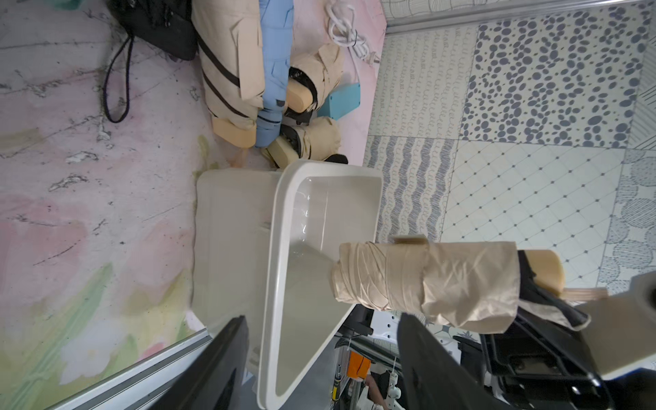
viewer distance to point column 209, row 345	7.8 centimeters
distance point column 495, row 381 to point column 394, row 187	61.8 centimeters
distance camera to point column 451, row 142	70.1 centimeters
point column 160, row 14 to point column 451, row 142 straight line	73.6 centimeters
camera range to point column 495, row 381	19.3 centimeters
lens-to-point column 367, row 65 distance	64.4 centimeters
